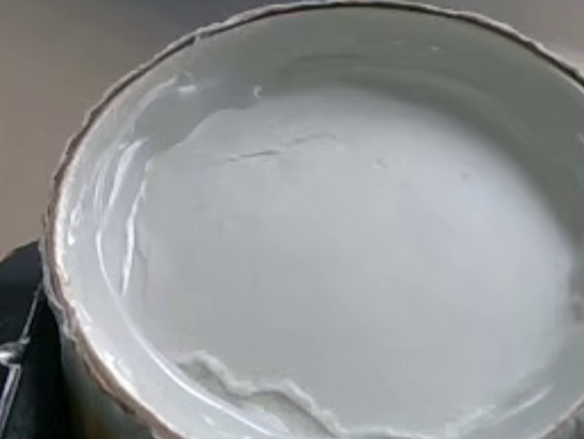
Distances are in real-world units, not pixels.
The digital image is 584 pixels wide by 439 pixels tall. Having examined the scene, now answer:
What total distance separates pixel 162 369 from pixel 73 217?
0.61 inches

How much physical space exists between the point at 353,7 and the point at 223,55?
0.014m

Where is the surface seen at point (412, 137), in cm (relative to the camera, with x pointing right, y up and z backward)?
(1.1, 0.8, -8.3)

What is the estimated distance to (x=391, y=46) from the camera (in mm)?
86

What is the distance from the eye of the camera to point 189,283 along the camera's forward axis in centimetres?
7.4

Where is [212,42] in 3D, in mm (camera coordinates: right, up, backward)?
(-8, 17, -84)

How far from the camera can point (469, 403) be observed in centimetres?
6.7

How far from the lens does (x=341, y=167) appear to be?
3.19 inches

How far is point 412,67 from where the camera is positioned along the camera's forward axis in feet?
0.280

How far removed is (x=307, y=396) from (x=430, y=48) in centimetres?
3.6

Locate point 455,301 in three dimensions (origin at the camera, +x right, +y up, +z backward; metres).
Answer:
(0.013, -0.006, -0.073)

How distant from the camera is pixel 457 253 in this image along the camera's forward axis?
76 mm

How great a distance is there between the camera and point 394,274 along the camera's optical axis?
7.5 cm

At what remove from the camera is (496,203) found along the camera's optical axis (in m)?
0.079

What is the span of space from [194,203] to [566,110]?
1.33 inches

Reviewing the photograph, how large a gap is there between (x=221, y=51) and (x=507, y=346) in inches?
1.48

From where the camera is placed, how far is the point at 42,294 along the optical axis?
0.251 ft

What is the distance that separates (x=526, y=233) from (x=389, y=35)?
23 mm
